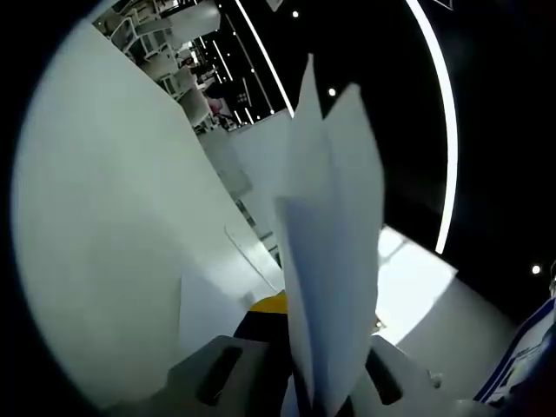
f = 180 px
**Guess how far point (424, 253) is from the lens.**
2472 millimeters

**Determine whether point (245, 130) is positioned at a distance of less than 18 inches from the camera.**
no

